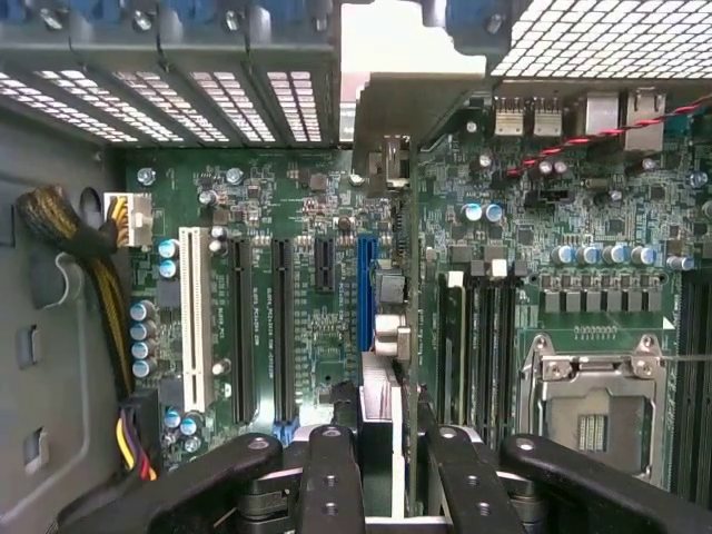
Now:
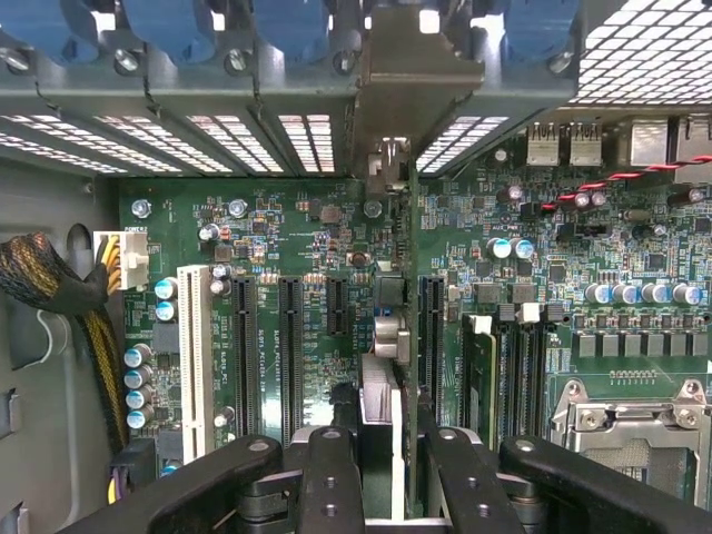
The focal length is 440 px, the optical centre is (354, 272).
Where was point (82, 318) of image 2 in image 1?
[93, 271]
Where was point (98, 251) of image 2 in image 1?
[108, 210]
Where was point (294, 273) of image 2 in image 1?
[285, 234]
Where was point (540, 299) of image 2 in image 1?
[509, 260]
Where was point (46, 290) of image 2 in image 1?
[66, 233]
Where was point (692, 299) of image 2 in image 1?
[647, 259]
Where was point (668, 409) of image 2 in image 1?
[626, 361]
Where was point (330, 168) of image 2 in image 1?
[318, 138]
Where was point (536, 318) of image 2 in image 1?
[504, 273]
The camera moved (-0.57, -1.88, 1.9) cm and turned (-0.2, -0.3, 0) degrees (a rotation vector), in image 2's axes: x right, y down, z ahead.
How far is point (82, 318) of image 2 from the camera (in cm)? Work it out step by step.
In image 1: (93, 271)
Lens distortion: small
Without the rotation = (93, 271) rotated by (0.2, 0.3, 0) degrees = (96, 269)
Shift in y = 269 - 318 = -49 px
Pixels from centre = 269 - 272 = -3 px
Depth = (focal length * move down - pixels from centre * move ahead) / shift = (440 * (-1.88) - (-3) * 1.9) / (-49) = (-827.2 - (-5.7)) / (-49) = -821.5 / (-49) = 16.8 cm
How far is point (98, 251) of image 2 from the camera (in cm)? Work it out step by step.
In image 1: (108, 210)
Lens distortion: small
Without the rotation = (108, 210) rotated by (0.2, 0.3, 0) degrees = (111, 209)
Shift in y = 209 - 251 = -42 px
Pixels from centre = 209 - 272 = -63 px
Depth = (focal length * move down - pixels from centre * move ahead) / shift = (440 * (-1.88) - (-63) * 1.9) / (-42) = (-827.2 - (-119.7)) / (-42) = -707.5 / (-42) = 16.8 cm
